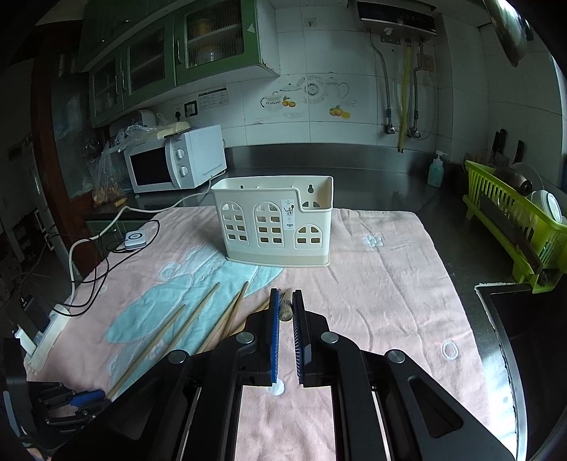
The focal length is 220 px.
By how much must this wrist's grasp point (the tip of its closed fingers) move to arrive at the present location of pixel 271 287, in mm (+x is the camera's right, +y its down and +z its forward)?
(-19, 36, 215)

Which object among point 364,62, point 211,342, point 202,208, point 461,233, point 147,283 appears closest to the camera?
point 211,342

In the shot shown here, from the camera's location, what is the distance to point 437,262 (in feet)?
1.16

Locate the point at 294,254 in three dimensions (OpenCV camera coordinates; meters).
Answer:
(0.020, 0.023, 0.370)

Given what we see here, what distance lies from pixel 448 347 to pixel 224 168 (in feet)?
3.66

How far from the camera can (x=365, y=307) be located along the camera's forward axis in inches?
11.43

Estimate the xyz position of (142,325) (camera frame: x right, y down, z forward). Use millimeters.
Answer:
(-225, 134, 279)

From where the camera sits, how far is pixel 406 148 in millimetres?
877

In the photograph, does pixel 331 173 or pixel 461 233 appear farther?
pixel 331 173

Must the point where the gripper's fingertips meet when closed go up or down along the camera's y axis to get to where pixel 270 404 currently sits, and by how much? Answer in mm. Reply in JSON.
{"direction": "down", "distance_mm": 140}

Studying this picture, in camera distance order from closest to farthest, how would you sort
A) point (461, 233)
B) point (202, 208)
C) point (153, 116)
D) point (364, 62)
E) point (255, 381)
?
point (255, 381)
point (461, 233)
point (202, 208)
point (364, 62)
point (153, 116)

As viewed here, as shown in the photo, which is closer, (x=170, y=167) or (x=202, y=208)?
(x=202, y=208)

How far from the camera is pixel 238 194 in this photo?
327 millimetres

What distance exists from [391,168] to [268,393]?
1.07 m

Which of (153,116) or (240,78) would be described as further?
(153,116)

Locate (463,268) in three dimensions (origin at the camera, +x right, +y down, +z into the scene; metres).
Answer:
(0.386, 0.059, 0.344)

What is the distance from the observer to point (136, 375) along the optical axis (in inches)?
8.06

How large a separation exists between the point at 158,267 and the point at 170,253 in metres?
0.05

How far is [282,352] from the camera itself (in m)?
0.24

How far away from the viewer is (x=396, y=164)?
93.1cm

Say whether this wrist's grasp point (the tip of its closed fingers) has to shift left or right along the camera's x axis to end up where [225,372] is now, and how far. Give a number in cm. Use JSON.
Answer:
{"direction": "left", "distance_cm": 1.7}

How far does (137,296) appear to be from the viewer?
33.1cm

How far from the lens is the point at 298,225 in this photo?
339 mm

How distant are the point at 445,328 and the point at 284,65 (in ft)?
3.75

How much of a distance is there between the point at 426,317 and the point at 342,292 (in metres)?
0.14

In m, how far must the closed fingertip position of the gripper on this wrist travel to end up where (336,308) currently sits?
0.19

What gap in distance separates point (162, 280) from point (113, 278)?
145mm
